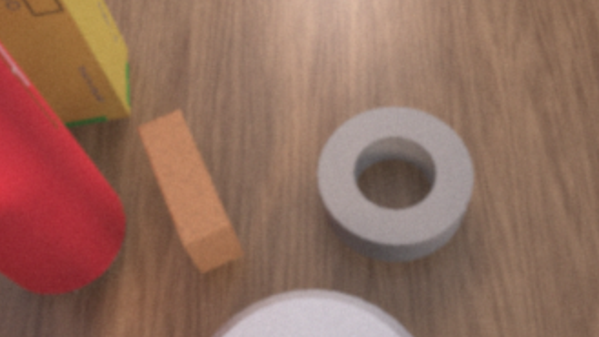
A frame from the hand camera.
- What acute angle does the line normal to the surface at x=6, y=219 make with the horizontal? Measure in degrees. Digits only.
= 0
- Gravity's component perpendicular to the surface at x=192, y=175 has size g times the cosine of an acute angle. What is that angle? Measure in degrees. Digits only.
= 0
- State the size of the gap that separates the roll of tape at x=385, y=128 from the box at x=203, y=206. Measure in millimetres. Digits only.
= 36
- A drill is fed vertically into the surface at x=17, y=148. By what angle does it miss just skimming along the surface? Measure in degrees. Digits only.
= 0
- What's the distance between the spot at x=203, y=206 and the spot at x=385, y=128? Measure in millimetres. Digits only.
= 80
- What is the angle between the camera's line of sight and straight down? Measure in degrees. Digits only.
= 28
